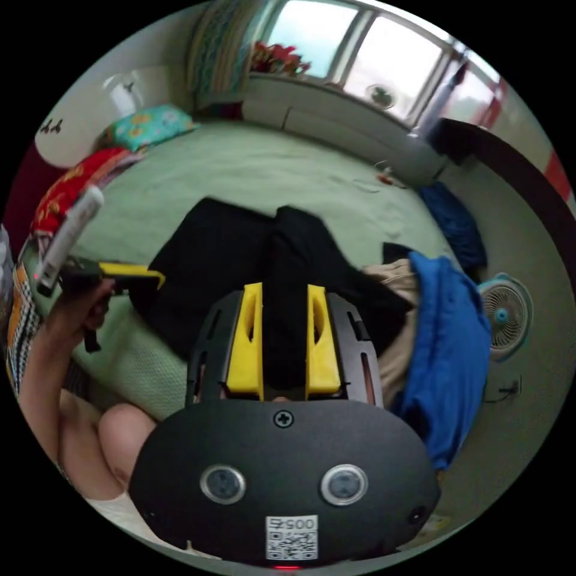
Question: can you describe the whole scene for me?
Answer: this is a fisheye view of a bedroom, with a black and yellow gripper reaching over a bed with a pale green cover. dark clothing is spread out in front of it, with blue and beige fabric to the right and a fan beyond that. a person's hand holds another black and yellow device on the left, and there are windows and red flowers at the back.

Question: Depth to point (197, 198), please. Answer in a sentence.
Answer: I'd estimate 395 mm.

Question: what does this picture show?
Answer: it shows a gripper held over black clothing on a pale green bed, with a person's arm on the left and windows in the background.

Question: How much farther away does the green bed at (269, 161) sit than the beige cloth at (396, 283)? Tell me briefly.
Answer: Something like 365 mm.

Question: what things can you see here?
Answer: a bed with a pale green cover, black, blue and beige clothes, a fan, a patterned pillow, red flowers, windows, and a black and yellow gripper.

